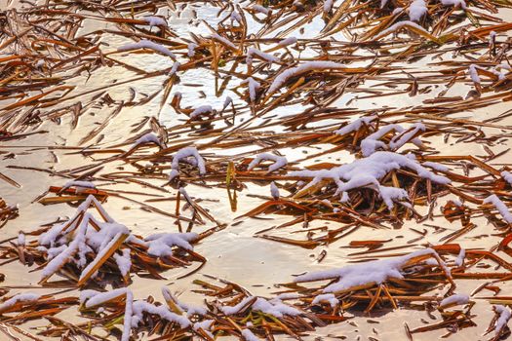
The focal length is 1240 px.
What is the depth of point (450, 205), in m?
4.632
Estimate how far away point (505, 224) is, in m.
4.544
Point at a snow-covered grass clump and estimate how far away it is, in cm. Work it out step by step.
Position in the image: (371, 174)
Endpoints: (289, 174), (447, 178)
Span in the image = sqrt((447 - 289)**2 + (178 - 174)**2) = 158 px
Actual span ~ 60.0 cm
Distance from the camera = focal length * actual span / span in the image = 1240 * 60.0 / 158 = 470.9 cm
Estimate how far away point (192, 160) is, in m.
4.951
